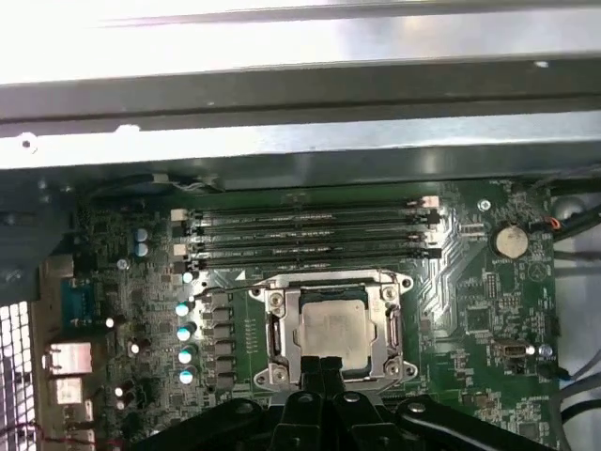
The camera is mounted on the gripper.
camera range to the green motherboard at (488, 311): 0.235 m
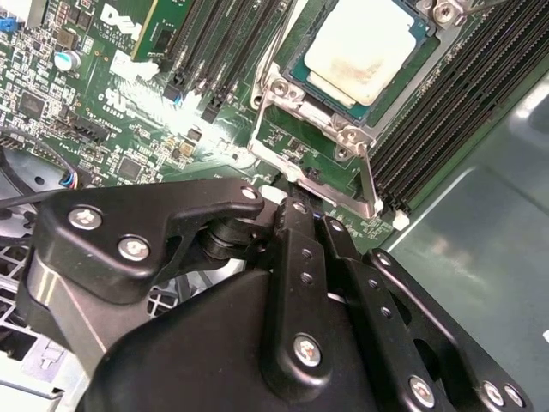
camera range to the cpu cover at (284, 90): 0.170 m
